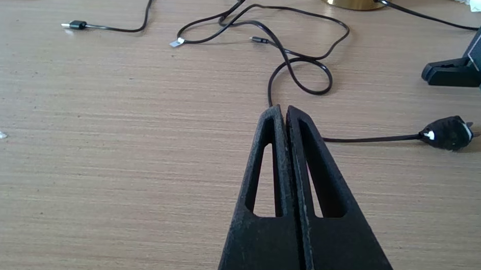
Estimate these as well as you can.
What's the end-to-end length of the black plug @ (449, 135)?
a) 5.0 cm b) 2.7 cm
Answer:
a
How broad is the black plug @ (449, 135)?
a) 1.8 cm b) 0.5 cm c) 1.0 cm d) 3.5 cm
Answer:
d
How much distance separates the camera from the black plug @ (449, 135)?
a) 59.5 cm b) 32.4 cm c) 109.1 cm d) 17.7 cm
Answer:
b
